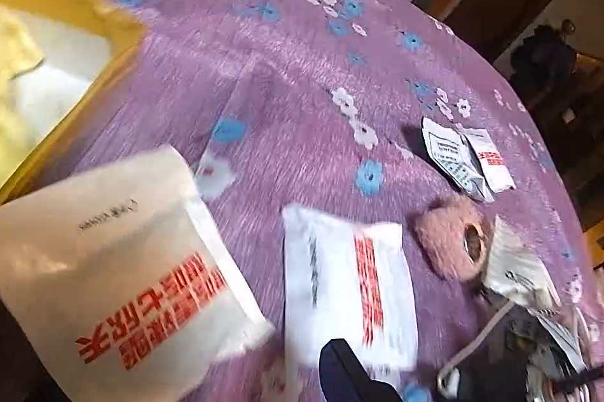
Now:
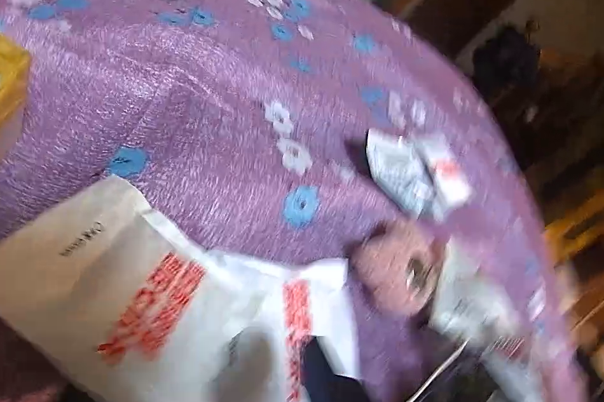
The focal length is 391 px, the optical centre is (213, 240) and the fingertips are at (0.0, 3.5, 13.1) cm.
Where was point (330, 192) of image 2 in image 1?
[393, 167]
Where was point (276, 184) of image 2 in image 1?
[349, 156]
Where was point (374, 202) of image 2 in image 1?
[431, 179]
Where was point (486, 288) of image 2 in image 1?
[531, 263]
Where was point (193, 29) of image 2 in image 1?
[266, 21]
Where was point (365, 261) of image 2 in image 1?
[426, 228]
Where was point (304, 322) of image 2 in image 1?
[372, 274]
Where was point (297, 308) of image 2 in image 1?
[366, 261]
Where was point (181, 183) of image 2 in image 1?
[277, 146]
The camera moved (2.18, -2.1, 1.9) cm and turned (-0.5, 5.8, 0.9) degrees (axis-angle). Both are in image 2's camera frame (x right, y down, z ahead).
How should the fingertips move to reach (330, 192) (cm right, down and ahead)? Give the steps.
Same point in image 1: (393, 167)
Lens distortion: too large to triangulate
Depth by eye ≈ 20.3 cm
Right of the camera ≈ 6.3 cm
Down from the camera ≈ -2.6 cm
Offset = (right, down, depth) − fingertips = (6.3, -2.6, 20.3) − (0.0, 3.5, 13.1) = (6.3, -6.1, 7.2) cm
Would the fingertips close on that exact spot? no
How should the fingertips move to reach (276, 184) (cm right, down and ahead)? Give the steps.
Same point in image 1: (349, 156)
Lens distortion: too large to triangulate
Depth by eye ≈ 18.7 cm
Right of the camera = (x − centre x) × depth / focal length = (276 − 213) × 18.7 / 391 = 3.0 cm
Down from the camera = (y − centre y) × depth / focal length = (184 − 240) × 18.7 / 391 = -2.7 cm
Offset = (right, down, depth) − fingertips = (3.0, -2.7, 18.7) − (0.0, 3.5, 13.1) = (3.0, -6.2, 5.6) cm
Would the fingertips close on that exact spot? no
